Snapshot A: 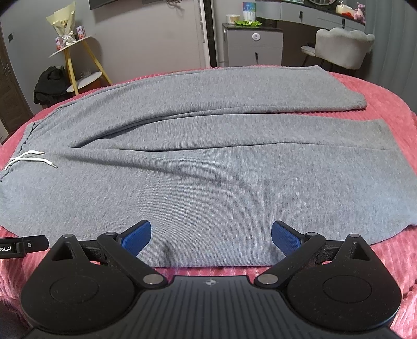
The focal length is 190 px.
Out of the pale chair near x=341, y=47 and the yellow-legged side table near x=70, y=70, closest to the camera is the pale chair.
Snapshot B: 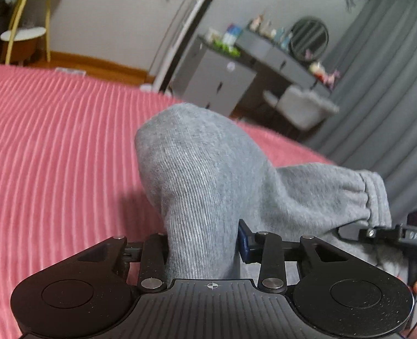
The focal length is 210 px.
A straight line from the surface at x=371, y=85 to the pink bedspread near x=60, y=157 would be 78.4 in long.
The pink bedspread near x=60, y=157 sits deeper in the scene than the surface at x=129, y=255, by 5.5 in.
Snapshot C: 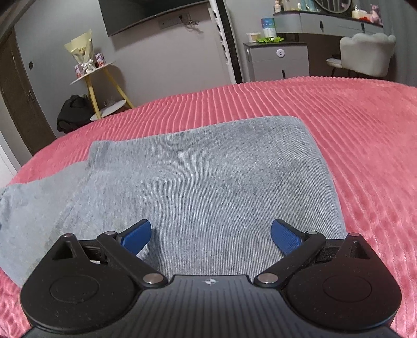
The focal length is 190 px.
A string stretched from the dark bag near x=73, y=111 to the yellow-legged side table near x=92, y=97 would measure 14.8 in.
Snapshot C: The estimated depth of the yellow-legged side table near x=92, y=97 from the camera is 57.6 in.
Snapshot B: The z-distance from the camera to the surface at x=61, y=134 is 9.8 in.
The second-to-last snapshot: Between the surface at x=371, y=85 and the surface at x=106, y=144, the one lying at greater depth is the surface at x=371, y=85.
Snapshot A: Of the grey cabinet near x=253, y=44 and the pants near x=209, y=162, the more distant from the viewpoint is the grey cabinet.
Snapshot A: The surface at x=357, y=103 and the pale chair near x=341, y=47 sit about 39.8 in from each other.
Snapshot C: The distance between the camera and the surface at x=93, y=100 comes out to 58.2 in.
